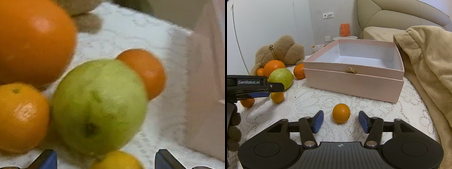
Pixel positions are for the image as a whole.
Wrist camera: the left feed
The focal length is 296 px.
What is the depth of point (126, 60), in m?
0.230
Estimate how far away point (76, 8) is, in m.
0.283
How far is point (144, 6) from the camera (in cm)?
130.2
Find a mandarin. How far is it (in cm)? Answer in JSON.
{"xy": [15, 118], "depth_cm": 15.5}
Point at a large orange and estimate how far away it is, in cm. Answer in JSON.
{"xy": [23, 37], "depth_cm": 18.3}
